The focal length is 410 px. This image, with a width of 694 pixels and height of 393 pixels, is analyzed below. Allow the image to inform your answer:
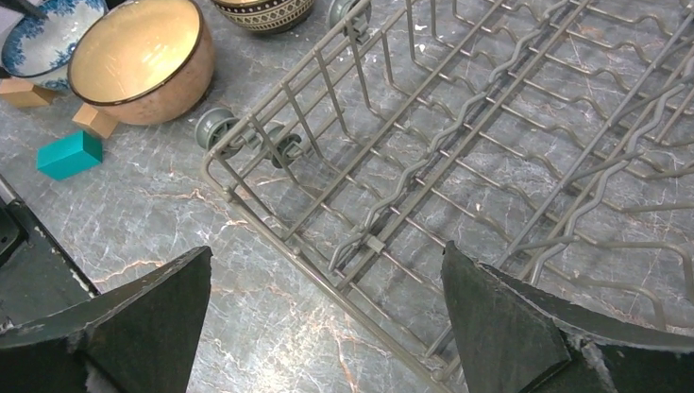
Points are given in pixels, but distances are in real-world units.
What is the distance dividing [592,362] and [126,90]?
42.4 centimetres

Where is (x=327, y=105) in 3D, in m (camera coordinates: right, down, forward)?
(-0.018, -0.079, 0.357)

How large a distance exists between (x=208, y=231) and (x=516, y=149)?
24.4 cm

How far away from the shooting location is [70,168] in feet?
1.229

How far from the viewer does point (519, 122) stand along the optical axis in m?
0.310

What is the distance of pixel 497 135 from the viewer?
1.015 feet

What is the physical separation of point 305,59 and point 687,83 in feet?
0.879

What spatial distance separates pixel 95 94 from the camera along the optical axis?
0.351 metres

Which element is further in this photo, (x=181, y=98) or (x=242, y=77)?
(x=242, y=77)

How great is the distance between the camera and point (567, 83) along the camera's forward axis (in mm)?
317

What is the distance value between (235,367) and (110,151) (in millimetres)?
249

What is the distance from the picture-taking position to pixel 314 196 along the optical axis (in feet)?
1.023

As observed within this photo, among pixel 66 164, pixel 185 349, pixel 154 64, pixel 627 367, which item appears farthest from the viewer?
pixel 154 64

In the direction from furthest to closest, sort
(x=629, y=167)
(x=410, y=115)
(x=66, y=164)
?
(x=66, y=164) → (x=410, y=115) → (x=629, y=167)

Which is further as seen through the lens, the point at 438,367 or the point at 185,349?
the point at 438,367

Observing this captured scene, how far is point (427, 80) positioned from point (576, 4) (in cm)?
14.2

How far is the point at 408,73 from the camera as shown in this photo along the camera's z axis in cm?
35.3

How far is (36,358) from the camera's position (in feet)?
0.189

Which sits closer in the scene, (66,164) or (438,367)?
(438,367)

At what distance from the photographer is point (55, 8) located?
0.428 m

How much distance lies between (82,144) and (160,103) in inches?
3.78

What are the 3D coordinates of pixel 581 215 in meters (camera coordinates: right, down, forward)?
(0.152, 0.013, 0.270)

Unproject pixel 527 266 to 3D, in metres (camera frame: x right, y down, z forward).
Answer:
(0.111, 0.043, 0.254)
